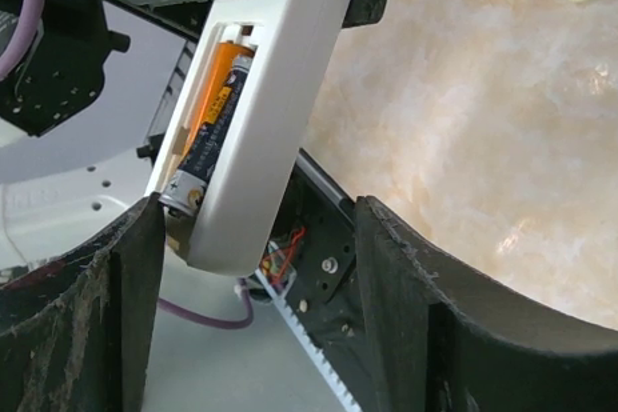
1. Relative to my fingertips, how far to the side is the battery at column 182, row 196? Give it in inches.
0.7 inches left
